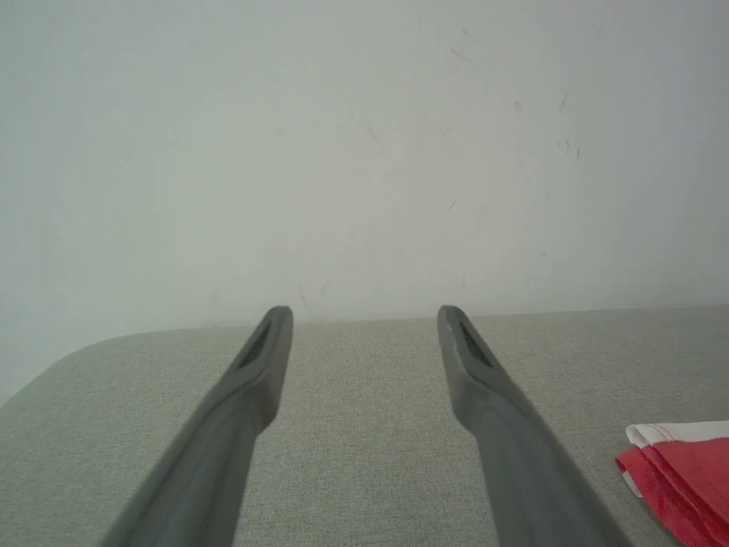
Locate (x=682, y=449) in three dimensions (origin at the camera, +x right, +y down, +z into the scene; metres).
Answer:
(0.194, 0.108, 0.208)

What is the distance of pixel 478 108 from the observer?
512 mm

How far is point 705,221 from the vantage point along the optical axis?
1.867 feet

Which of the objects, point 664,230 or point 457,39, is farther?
point 664,230

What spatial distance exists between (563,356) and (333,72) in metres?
0.444

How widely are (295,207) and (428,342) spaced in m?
0.288

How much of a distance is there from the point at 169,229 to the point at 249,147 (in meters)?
0.179

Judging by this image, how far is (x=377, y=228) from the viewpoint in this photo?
0.576 m

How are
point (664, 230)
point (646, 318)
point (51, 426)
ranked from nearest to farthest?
point (51, 426) < point (646, 318) < point (664, 230)

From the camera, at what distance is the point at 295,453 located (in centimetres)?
27.0

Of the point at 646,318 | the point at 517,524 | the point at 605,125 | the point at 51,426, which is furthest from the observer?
the point at 605,125

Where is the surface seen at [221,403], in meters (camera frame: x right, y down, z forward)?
(-0.029, 0.027, 0.075)

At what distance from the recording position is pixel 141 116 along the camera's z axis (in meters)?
0.516

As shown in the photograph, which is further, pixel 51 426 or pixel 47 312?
pixel 47 312

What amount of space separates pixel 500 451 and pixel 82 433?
1.243 ft

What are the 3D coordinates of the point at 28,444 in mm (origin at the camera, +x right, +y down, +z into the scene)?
(-286, 145, 307)

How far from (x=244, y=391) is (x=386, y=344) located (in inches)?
13.58

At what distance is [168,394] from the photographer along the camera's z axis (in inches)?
13.82

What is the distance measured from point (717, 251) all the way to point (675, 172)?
0.177 metres

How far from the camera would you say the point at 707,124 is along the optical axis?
0.514m

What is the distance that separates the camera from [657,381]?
32.0 cm

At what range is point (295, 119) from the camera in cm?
51.9

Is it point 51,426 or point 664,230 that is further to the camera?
point 664,230
